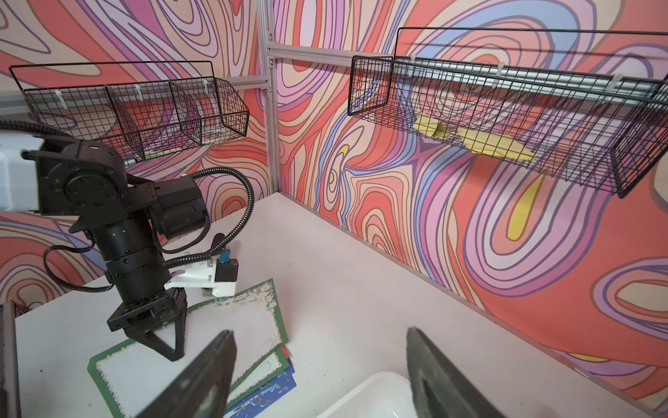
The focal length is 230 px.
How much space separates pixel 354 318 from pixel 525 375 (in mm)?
341

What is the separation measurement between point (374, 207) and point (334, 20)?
459mm

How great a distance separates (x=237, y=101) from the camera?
0.694 meters

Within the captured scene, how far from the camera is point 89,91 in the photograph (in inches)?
18.22

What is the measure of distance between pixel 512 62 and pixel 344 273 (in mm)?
525

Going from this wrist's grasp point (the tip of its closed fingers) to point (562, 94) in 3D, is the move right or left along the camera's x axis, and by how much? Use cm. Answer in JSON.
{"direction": "right", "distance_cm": 35.0}

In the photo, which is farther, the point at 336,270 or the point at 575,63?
the point at 336,270

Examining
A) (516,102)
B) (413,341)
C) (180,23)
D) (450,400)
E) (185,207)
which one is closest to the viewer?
(450,400)

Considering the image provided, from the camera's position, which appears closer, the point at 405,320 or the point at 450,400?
the point at 450,400

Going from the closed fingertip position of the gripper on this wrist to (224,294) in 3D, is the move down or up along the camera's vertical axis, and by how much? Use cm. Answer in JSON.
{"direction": "down", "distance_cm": 6.5}

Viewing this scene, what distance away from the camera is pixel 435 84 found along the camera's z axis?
0.478 meters

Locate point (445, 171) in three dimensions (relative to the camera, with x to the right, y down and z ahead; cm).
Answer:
(28.7, -8.0, 54.4)

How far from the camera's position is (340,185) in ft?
2.482

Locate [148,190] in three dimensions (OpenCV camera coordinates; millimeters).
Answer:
(-224, -22, 300)

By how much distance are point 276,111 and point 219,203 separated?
1.170ft

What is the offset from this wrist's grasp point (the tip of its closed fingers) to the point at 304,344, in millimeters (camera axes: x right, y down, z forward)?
(-37, 205, 378)

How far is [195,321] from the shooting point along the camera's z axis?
0.337 metres

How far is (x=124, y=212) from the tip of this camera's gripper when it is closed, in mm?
285

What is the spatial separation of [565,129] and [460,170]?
0.561 feet

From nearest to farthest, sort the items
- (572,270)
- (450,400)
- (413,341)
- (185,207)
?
(450,400)
(413,341)
(185,207)
(572,270)

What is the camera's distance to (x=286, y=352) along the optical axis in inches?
17.57

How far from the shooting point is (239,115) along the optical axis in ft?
2.138

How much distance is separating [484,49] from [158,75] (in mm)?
689

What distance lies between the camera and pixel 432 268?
0.645m

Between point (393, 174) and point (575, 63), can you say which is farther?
point (393, 174)

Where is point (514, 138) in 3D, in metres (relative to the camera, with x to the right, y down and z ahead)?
(0.344, -0.118, 0.417)

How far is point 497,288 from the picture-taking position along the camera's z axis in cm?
55.4
